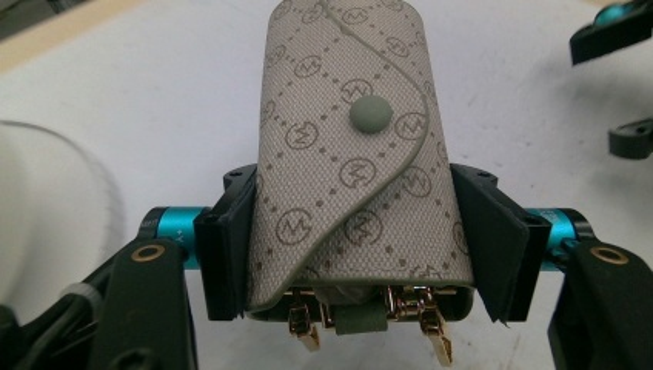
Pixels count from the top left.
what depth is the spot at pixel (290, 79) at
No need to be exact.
Around 0.08 metres.

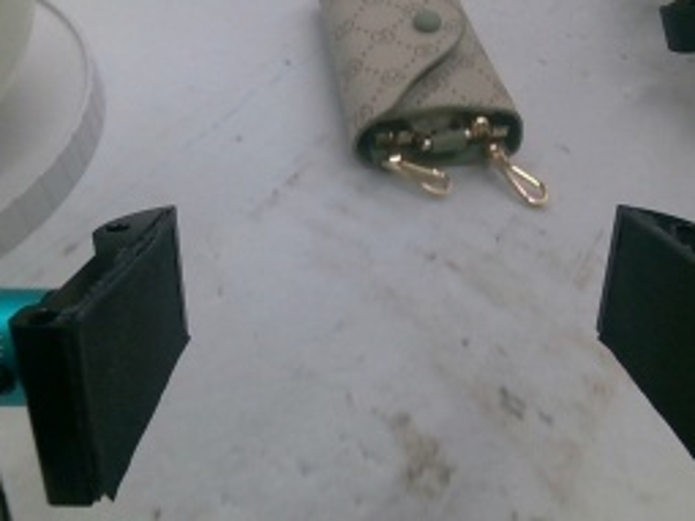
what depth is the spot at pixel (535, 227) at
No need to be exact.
Around 0.20 metres.

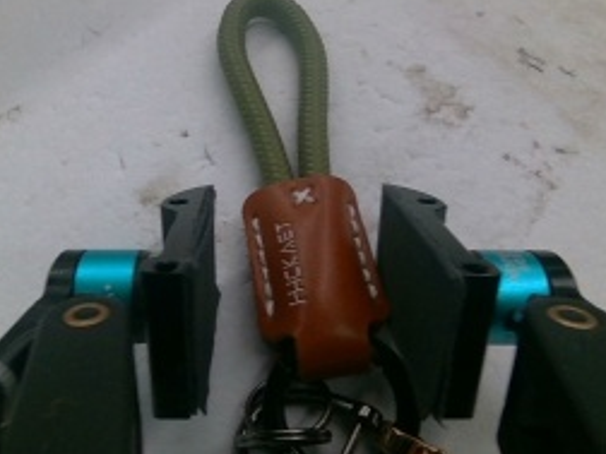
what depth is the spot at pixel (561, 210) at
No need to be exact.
Around 0.12 metres.

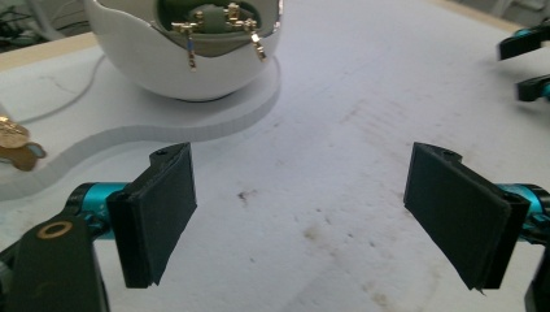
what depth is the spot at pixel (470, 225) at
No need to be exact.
Around 0.08 metres.

